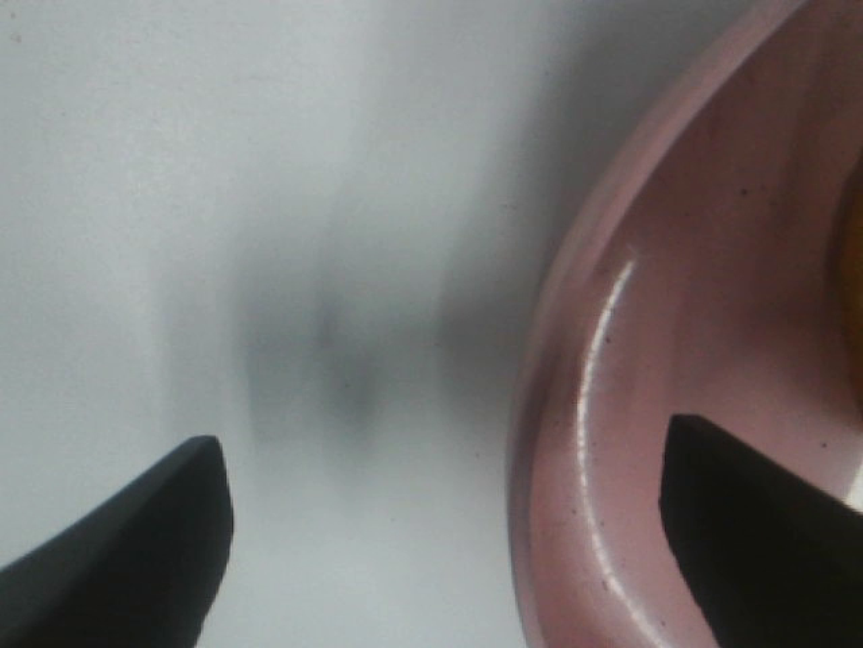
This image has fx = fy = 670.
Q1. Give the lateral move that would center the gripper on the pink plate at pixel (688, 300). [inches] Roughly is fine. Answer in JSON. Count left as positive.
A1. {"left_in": -2}

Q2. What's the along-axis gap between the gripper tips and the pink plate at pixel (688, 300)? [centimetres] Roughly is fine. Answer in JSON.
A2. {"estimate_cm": 2}

